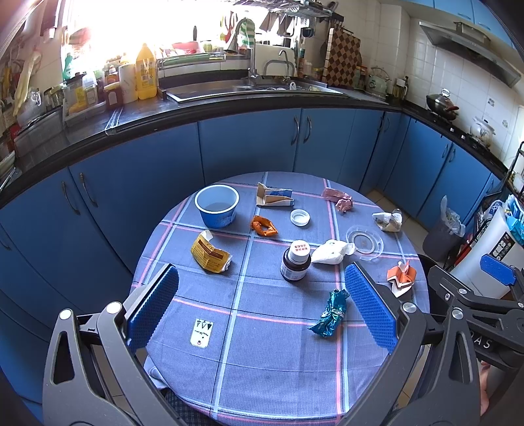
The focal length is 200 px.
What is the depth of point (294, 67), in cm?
96.3
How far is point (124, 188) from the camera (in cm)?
45.3
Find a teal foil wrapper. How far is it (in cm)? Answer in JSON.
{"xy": [331, 317], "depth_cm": 25.1}
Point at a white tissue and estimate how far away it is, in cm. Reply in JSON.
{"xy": [331, 252], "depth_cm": 33.7}
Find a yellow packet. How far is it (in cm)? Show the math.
Pixel: (213, 259)
Opposite edges: (196, 238), (224, 270)
Apparent size = √((224 - 196)² + (270 - 238)²) = 43 px
True size ≈ 7.1 cm
Distance = focal length × true size / apparent size = 200 × 7.1 / 43 = 33.0 cm
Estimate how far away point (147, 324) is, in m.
0.069
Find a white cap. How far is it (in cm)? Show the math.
Pixel: (299, 250)
Opposite edges: (295, 263), (303, 240)
Apparent size = √((303 - 295)² + (263 - 240)²) = 24 px
True size ≈ 3.6 cm
Distance = focal length × true size / apparent size = 200 × 3.6 / 24 = 30.0 cm
